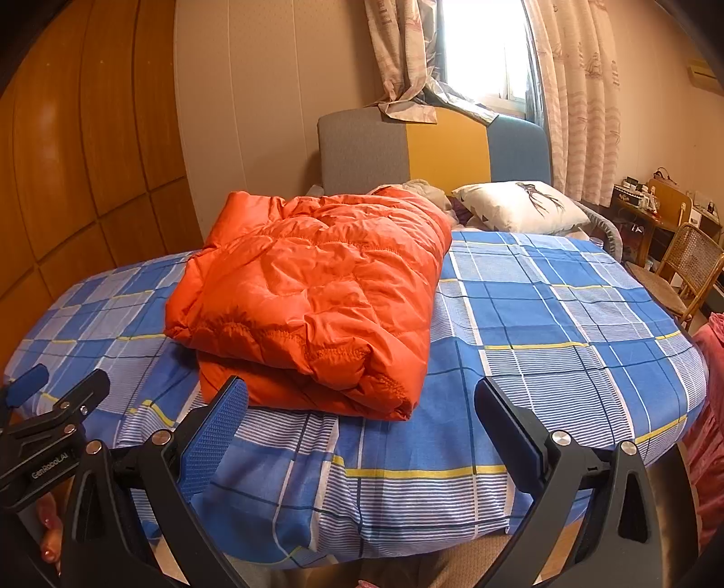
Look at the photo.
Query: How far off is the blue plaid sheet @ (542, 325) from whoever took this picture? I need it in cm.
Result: 32.9 cm
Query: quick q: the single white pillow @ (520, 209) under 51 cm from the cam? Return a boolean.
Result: false
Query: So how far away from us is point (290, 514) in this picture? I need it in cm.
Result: 16.4 cm
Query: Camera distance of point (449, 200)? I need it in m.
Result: 1.078 m
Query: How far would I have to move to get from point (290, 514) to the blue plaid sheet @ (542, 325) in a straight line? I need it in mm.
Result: 371 mm
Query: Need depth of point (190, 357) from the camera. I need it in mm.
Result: 299 mm
